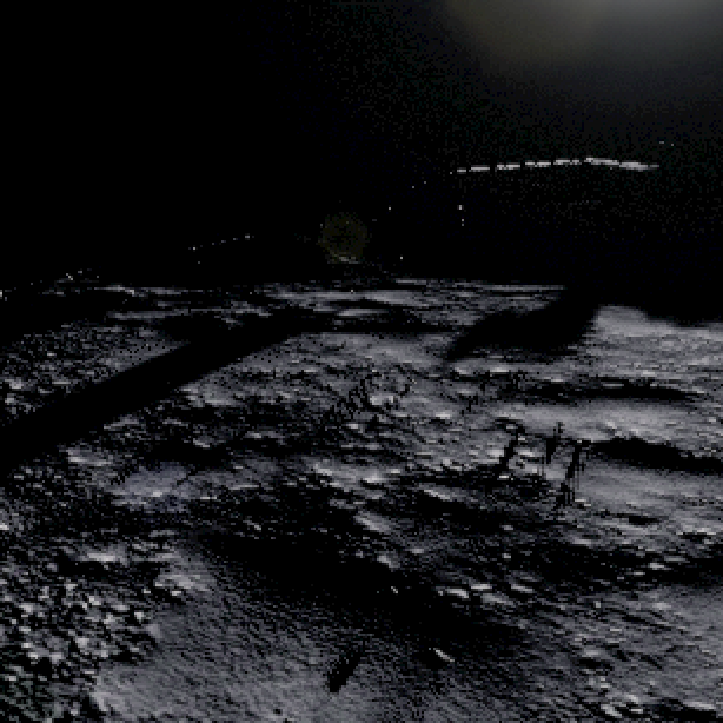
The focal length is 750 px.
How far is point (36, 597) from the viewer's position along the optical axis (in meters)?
2.64

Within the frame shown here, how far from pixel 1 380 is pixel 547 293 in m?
5.51

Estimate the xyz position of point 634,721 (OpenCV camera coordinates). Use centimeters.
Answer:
(68, 92, 205)

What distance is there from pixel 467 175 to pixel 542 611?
1794 centimetres

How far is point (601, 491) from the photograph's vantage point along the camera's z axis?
11.6 ft

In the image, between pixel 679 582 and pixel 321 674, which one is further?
pixel 679 582

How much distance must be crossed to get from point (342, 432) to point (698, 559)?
189 centimetres

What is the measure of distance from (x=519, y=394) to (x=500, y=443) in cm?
87

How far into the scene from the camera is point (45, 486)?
3541 mm

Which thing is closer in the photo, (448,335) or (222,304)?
(448,335)

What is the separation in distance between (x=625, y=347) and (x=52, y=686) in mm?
4914

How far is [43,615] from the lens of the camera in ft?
8.24

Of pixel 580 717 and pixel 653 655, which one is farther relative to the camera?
pixel 653 655

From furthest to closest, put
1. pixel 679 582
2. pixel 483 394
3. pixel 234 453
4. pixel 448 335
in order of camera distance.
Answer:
pixel 448 335 > pixel 483 394 > pixel 234 453 > pixel 679 582

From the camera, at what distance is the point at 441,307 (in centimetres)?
760

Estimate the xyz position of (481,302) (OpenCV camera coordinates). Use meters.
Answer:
(1.16, -0.58, 7.80)

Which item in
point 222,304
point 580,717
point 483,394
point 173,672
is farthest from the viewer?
point 222,304

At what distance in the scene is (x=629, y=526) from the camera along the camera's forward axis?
10.5 feet

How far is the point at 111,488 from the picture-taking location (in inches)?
139

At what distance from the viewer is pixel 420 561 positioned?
2.91 meters

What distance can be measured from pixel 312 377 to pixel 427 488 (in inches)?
74.0

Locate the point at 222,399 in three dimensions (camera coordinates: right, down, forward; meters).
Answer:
(-0.92, 0.25, 4.82)

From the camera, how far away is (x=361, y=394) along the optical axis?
16.0 feet
